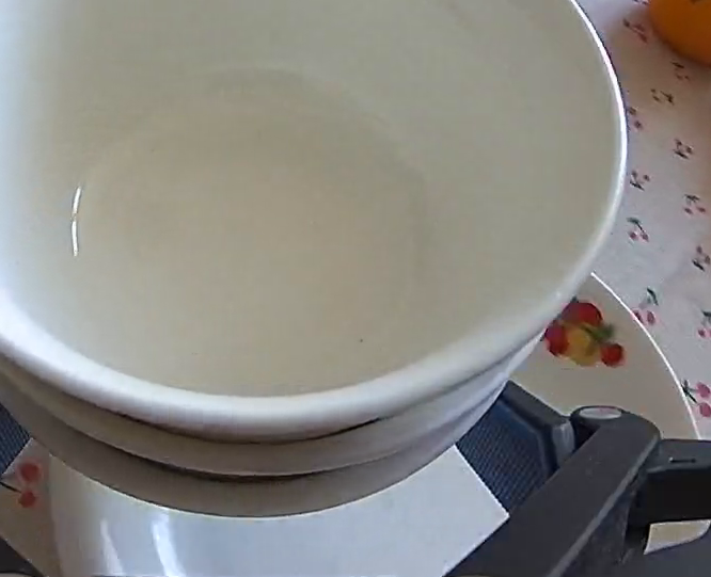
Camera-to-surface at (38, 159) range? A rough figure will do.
It's 5 inches away.
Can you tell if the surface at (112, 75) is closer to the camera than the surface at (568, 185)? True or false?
False
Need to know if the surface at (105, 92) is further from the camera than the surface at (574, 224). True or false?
True
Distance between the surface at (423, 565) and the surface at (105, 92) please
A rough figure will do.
My estimate is 6 inches.
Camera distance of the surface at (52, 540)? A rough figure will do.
8 inches, roughly.
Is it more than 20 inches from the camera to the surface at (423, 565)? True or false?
False
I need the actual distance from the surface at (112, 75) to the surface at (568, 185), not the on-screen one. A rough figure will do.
They're about 3 inches apart.
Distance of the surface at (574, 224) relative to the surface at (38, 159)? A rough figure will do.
It comes to 3 inches.
